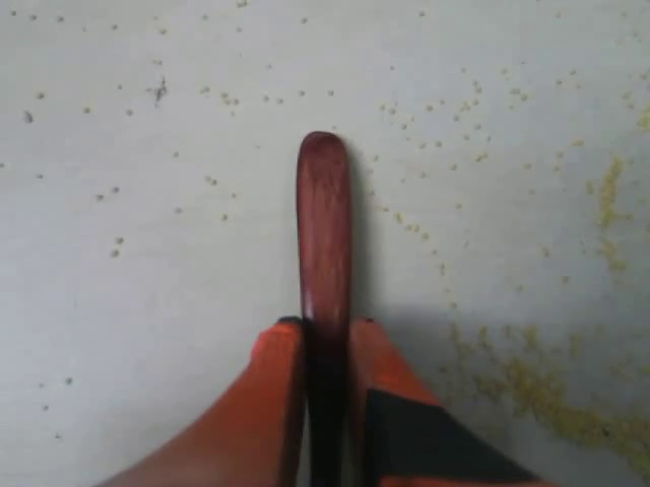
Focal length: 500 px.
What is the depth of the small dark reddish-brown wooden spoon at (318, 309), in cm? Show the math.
True size ≈ 1.0 cm
Opposite edges: (302, 309), (348, 309)
Apparent size = 348 − 302 = 46 px
Depth = focal length × true size ÷ apparent size = 500 × 1.0 ÷ 46 = 10.9 cm
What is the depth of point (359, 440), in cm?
9.6
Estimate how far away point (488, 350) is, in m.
0.131
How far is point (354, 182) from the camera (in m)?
0.137
